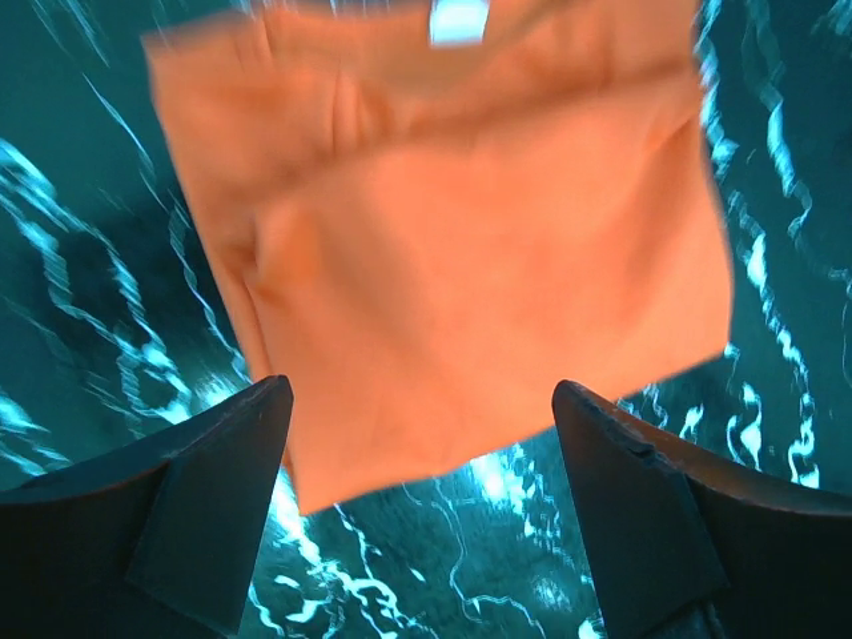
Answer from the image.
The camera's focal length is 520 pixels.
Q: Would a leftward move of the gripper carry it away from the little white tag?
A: Yes
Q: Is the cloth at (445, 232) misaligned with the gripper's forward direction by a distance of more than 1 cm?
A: Yes
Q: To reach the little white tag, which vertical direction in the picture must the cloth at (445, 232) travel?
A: Up
